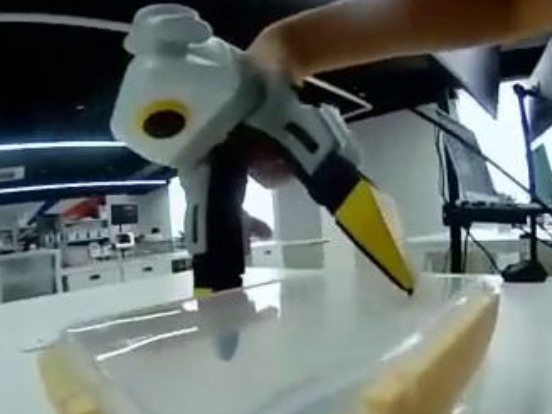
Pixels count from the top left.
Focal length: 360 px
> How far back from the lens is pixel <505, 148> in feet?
12.5 feet
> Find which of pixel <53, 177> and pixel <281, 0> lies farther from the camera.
pixel <53, 177>
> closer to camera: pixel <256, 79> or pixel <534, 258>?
pixel <256, 79>
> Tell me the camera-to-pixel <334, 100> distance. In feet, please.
16.1 feet
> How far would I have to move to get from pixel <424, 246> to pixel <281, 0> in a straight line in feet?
7.4 feet
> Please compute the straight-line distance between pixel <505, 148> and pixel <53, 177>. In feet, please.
22.5 feet
